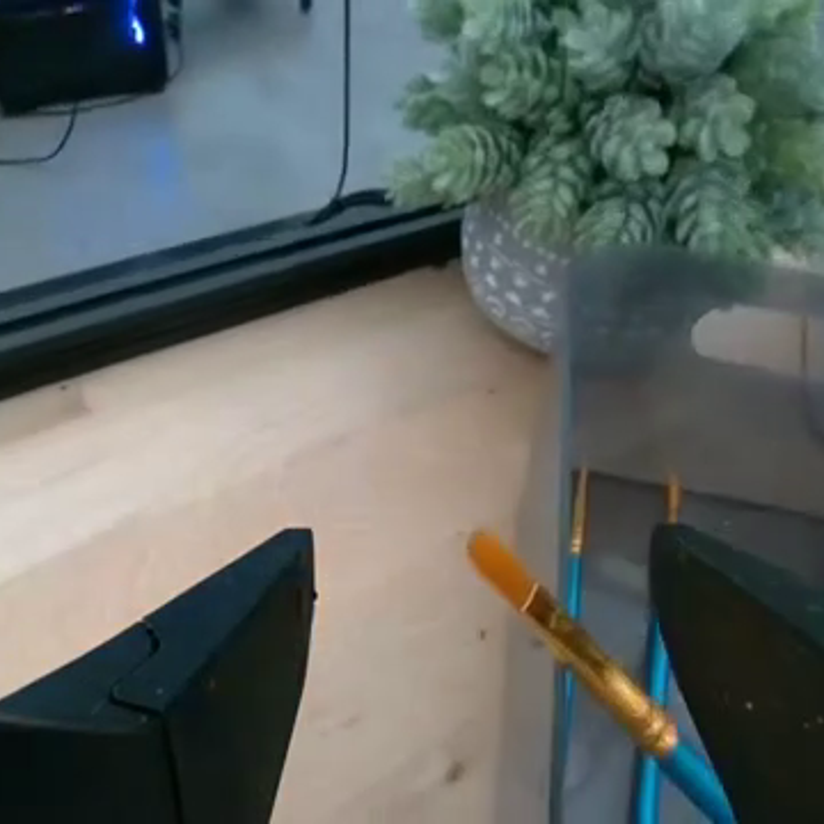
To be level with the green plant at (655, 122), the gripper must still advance 104 mm.
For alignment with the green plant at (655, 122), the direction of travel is right.
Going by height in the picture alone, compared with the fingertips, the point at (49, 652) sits lower.
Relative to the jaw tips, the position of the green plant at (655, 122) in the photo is higher.
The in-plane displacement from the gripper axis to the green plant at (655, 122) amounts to 52 mm to the right and 62 mm up.
